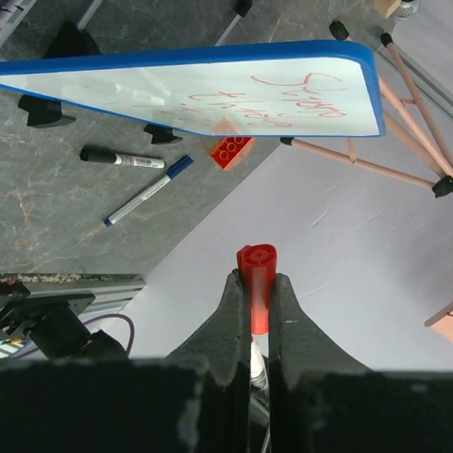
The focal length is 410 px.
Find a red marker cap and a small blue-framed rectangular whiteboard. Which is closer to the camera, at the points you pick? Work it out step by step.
Red marker cap: at (256, 257), depth ≈ 12.8 cm
Small blue-framed rectangular whiteboard: at (278, 89), depth ≈ 22.1 cm
Compare the depths: 12.8 < 22.1
Closer: red marker cap
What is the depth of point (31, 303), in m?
0.518
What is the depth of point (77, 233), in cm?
48.6
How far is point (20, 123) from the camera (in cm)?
29.4
